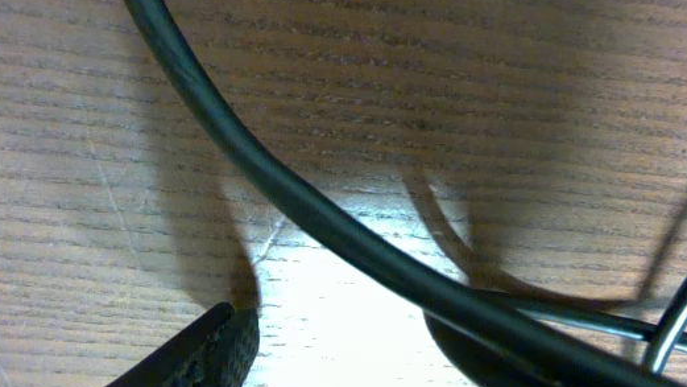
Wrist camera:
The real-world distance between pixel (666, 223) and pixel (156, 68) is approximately 10.9 cm.
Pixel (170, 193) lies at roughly 8.6 cm from the camera.
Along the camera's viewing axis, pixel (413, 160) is 8.3 cm out.
